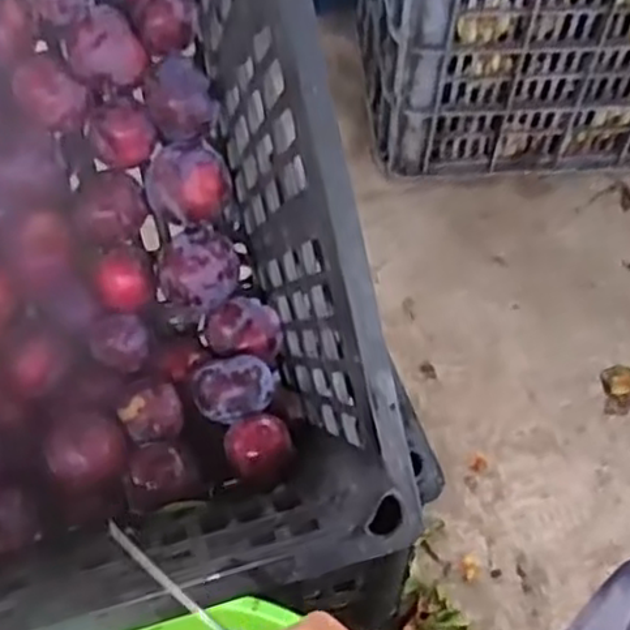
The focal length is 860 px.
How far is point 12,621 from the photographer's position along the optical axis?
0.453 meters

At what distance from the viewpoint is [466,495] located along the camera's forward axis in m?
0.870

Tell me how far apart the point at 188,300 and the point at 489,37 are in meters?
0.519

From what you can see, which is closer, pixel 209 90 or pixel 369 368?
pixel 369 368

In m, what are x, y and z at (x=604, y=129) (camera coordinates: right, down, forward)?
(0.358, -0.223, 1.116)

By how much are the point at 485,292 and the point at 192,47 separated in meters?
0.499

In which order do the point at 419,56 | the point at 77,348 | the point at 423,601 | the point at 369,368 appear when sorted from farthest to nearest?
1. the point at 419,56
2. the point at 423,601
3. the point at 77,348
4. the point at 369,368

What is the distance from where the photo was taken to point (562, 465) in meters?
0.898

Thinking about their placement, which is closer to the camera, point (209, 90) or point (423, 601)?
point (209, 90)

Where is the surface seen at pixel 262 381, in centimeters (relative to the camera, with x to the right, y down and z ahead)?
(-3.8, 4.9, 61.6)

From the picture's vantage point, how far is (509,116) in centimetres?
107.9

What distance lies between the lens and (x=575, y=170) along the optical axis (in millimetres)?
1155

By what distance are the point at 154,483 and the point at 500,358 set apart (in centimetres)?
51.2

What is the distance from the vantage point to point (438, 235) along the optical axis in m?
1.095

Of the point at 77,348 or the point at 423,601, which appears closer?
the point at 77,348

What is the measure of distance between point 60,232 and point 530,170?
2.342 feet

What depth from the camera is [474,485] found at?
34.58 inches

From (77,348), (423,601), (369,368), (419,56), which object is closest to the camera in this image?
(369,368)

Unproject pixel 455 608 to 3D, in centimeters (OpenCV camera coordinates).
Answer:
(13.3, 27.9, 78.8)

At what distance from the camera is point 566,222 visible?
1110 mm

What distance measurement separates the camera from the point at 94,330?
0.630 m

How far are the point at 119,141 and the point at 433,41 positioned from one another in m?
0.453

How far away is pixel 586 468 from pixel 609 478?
0.083 ft
